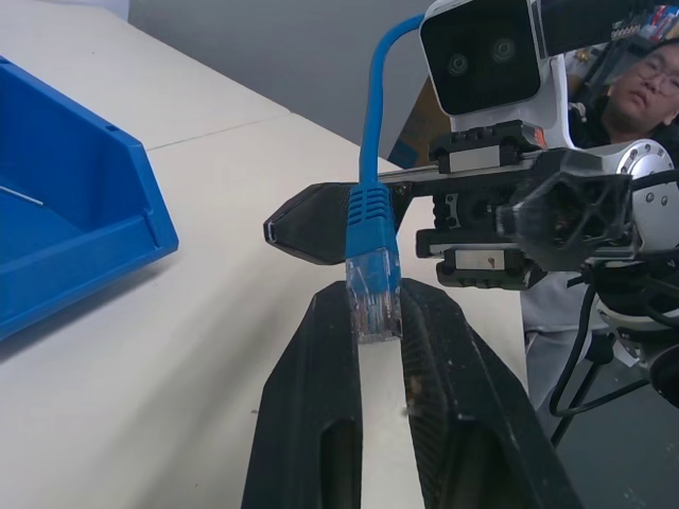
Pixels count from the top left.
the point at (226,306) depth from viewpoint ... 26.5 centimeters
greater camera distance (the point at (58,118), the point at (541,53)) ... the point at (58,118)
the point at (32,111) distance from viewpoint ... 24.6 centimeters
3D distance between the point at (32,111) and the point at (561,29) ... 28.1 centimeters
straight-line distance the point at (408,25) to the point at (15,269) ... 19.2 centimeters
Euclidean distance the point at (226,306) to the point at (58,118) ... 14.7 centimeters
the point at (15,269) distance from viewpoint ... 17.3 centimeters
